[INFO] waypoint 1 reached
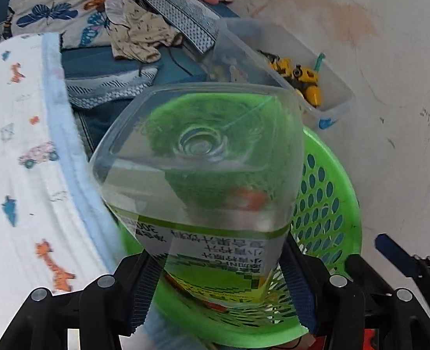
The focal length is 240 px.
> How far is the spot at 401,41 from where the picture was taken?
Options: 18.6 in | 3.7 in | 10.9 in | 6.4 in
18.6 in
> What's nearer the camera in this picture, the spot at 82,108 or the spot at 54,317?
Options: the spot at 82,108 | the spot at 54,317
the spot at 54,317
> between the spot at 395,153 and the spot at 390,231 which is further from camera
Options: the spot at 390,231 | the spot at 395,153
the spot at 390,231
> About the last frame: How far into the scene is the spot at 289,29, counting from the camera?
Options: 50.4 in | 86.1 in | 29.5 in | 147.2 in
29.5 in
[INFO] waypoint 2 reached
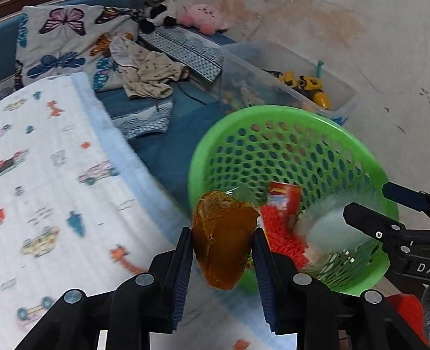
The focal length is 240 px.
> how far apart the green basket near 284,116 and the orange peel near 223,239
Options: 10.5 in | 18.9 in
10.5 in
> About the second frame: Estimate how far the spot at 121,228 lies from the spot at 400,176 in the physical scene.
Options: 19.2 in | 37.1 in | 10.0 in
37.1 in
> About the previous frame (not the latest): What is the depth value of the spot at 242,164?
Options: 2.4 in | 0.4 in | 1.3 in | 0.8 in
2.4 in
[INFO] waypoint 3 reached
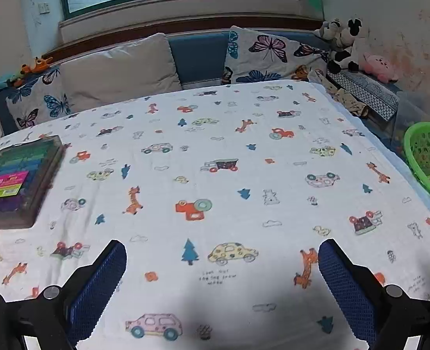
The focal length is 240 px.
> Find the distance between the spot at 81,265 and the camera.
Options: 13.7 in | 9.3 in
9.3 in
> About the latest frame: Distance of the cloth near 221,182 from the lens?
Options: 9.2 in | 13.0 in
13.0 in
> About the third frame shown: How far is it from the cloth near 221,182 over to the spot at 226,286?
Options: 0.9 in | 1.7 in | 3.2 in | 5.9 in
5.9 in
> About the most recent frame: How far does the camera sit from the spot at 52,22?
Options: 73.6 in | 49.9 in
49.9 in
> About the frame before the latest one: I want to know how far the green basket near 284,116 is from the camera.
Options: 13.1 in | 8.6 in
13.1 in
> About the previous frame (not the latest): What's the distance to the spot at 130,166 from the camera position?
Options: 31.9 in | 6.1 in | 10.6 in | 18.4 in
10.6 in
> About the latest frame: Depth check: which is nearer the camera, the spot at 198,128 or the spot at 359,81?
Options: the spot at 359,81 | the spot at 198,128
the spot at 198,128
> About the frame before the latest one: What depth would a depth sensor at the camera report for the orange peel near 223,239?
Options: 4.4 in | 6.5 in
4.4 in
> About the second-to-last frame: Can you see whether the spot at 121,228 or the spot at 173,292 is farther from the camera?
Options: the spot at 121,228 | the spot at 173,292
the spot at 121,228
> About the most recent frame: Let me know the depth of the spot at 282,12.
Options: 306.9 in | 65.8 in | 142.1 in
65.8 in
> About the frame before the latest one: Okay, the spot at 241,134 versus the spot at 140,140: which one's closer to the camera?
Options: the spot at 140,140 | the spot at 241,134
the spot at 241,134
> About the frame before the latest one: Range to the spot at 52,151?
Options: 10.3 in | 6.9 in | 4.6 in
10.3 in
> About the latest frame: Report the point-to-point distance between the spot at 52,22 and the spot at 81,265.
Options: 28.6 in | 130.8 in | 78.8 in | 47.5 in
78.8 in
